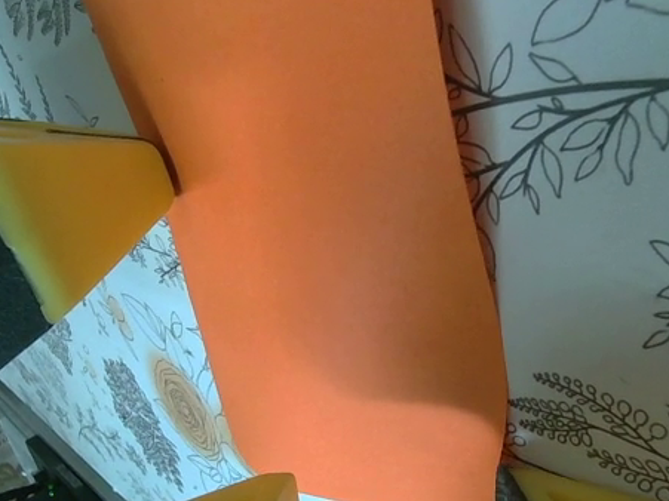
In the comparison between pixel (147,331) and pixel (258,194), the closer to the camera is pixel (258,194).
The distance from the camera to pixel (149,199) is one hundred twenty-eight millimetres.
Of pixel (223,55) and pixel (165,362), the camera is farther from pixel (165,362).
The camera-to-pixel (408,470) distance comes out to one hundred eleven millimetres.
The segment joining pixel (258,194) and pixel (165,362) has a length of one hundred five millimetres.
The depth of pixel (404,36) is seventy-five millimetres.
